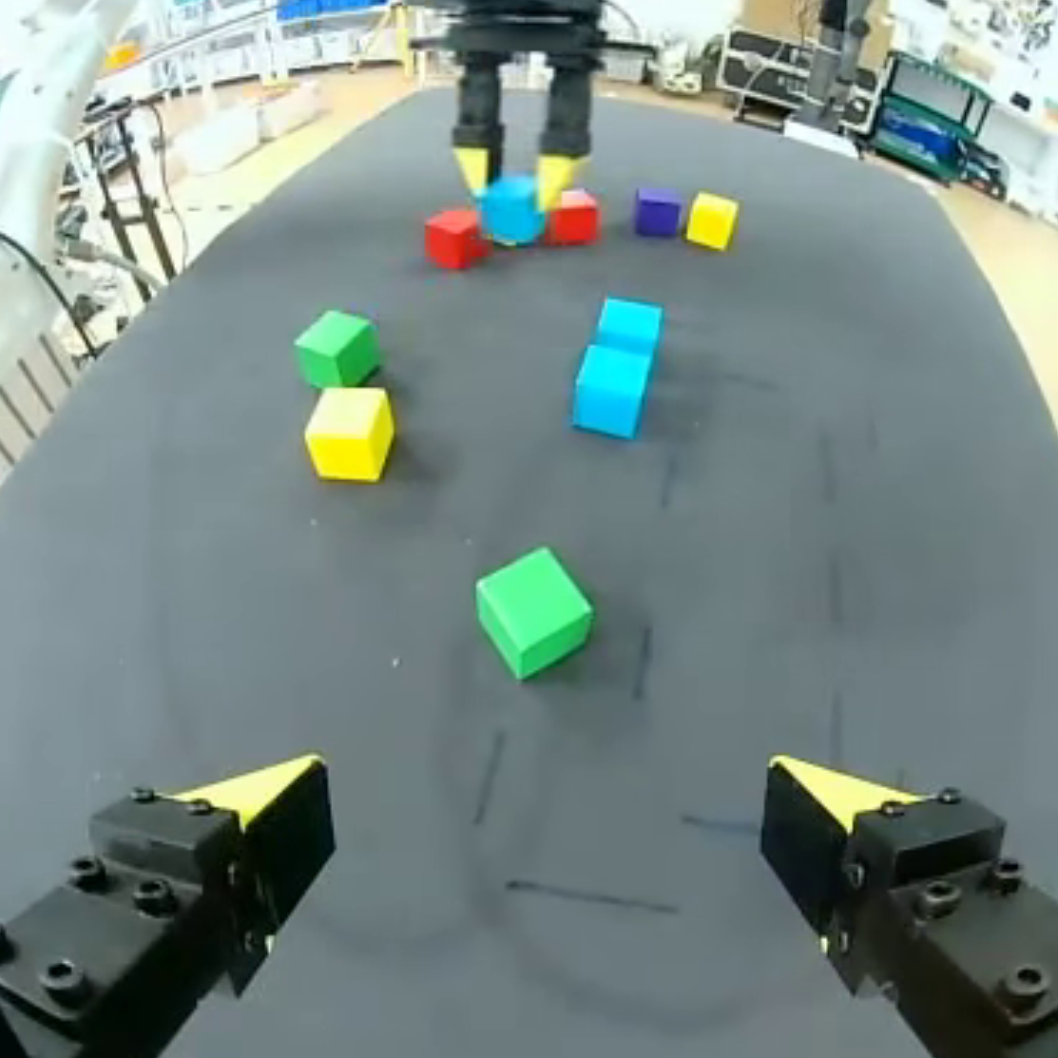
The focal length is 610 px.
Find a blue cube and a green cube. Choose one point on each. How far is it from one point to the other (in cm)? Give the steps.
Blue cube: pixel (611, 383), depth: about 26.6 cm
Green cube: pixel (337, 349), depth: about 26.7 cm
Offset in the image plane: about 13.4 cm
Depth offset = 26.7 - 26.6 = 0.1 cm
Total distance = sqrt(offset in the image plane^2 + depth offset^2) = sqrt(13.4^2 + 0.1^2) = 13.4 cm
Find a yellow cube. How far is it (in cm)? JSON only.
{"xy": [352, 426], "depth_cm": 24.1}
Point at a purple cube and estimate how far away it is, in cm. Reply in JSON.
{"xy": [660, 206], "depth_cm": 37.8}
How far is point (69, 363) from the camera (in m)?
0.507
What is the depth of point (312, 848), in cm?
8.8
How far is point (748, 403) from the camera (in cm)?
30.8
